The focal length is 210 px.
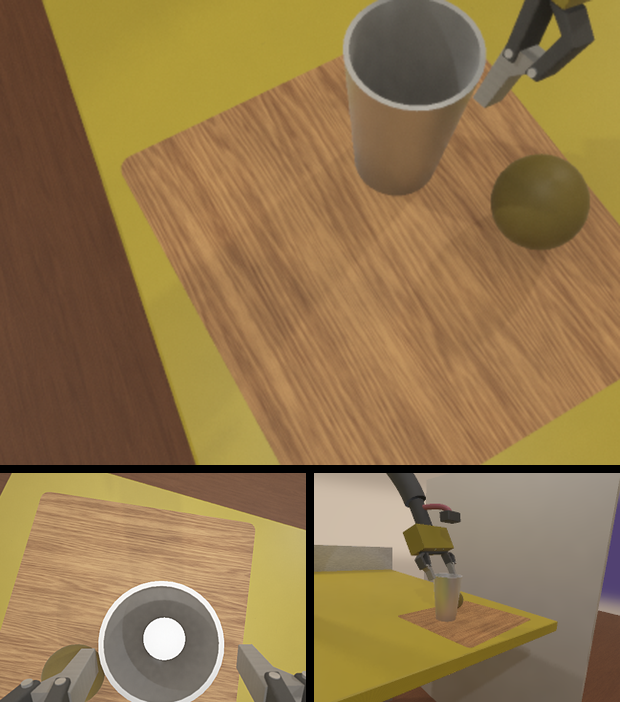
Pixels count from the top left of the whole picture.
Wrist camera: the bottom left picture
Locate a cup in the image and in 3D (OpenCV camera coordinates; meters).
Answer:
[160, 645], at (0.009, 0.064, 0.230)

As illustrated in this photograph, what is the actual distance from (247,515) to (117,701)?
26.7cm

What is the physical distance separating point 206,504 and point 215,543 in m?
0.05

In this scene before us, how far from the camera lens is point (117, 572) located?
257mm

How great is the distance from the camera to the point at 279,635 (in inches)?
8.96

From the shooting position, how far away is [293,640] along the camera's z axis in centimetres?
22.5

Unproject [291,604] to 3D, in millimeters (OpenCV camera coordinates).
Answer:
(160, 19, 234)

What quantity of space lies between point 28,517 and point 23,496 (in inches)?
1.25

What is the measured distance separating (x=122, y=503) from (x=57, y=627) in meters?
0.17

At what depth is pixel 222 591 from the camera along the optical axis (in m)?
0.24

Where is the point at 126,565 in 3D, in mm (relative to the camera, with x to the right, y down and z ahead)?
(-31, -26, 258)

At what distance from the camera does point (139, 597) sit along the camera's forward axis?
0.14m

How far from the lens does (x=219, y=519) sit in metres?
0.26

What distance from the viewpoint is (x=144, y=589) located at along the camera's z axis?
13.3 centimetres

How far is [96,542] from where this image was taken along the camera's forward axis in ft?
0.88
